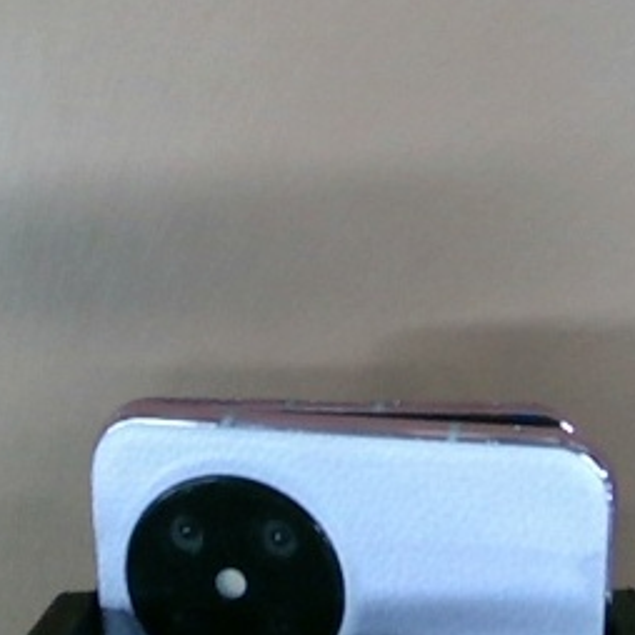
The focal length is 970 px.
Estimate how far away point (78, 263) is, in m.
0.21
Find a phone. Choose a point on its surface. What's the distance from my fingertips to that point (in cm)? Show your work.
Where the fingertips would meet: at (352, 616), depth: about 16.4 cm
Phone: at (351, 596), depth: about 13.2 cm
Forward = object depth - fingertip depth = 13.2 - 16.4 = -3.2 cm
Right of the fingertips: about 0.2 cm
Down from the fingertips: about -1.4 cm
Straight-line distance = sqrt(forward^2 + right^2 + down^2) = sqrt((-3.2)^2 + 0.2^2 + (-1.4)^2) = 3.5 cm
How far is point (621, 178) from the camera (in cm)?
19.5
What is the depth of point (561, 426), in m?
0.14
